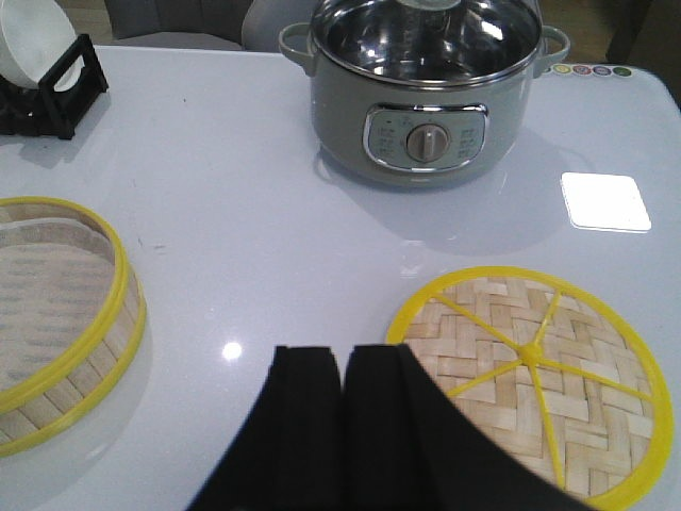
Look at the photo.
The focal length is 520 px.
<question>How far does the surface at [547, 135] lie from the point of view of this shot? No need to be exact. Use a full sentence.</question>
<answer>From the viewpoint of this photo, the surface at [547, 135] is 0.66 m away.</answer>
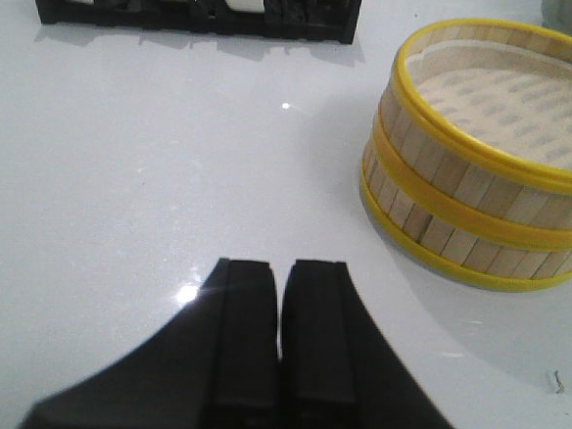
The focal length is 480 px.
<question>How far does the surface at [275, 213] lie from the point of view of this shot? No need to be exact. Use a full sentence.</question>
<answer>From the viewpoint of this photo, the surface at [275, 213] is 0.43 m away.</answer>
